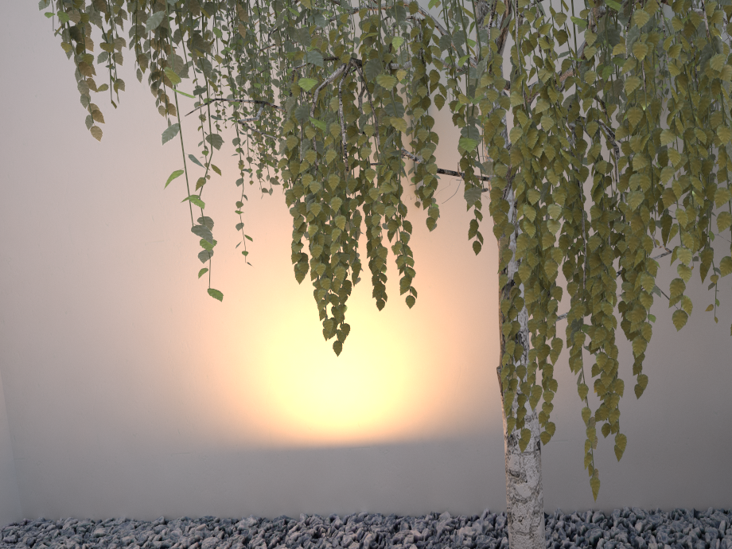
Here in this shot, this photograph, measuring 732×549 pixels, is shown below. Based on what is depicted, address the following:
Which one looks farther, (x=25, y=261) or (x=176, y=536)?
(x=25, y=261)

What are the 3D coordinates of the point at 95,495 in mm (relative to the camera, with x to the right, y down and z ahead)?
(-1113, 957, 3200)

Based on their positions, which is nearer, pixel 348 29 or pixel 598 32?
pixel 598 32

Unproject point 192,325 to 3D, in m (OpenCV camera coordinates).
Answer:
(-0.67, 0.21, 2.97)

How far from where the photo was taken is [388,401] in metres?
2.65

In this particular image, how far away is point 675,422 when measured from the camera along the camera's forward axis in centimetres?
221

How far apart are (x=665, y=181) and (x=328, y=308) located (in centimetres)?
210

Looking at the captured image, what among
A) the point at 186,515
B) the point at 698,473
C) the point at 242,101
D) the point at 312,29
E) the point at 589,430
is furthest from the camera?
the point at 186,515

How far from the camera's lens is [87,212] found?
313cm

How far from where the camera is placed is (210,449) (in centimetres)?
297

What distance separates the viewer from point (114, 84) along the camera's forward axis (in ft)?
4.54

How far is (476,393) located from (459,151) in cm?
154

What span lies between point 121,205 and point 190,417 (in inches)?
35.5

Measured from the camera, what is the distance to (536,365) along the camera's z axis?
3.31 feet

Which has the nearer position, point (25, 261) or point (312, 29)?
point (312, 29)

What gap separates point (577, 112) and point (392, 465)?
199cm

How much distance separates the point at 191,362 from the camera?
2981 mm

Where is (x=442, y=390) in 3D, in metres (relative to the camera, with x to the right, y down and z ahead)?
(0.29, 0.44, 2.56)

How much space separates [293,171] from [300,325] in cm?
166

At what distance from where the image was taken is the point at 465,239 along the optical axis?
2.50 m

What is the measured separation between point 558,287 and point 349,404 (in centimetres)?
187

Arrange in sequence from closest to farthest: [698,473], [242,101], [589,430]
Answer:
[589,430] < [242,101] < [698,473]

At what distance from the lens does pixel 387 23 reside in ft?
8.11
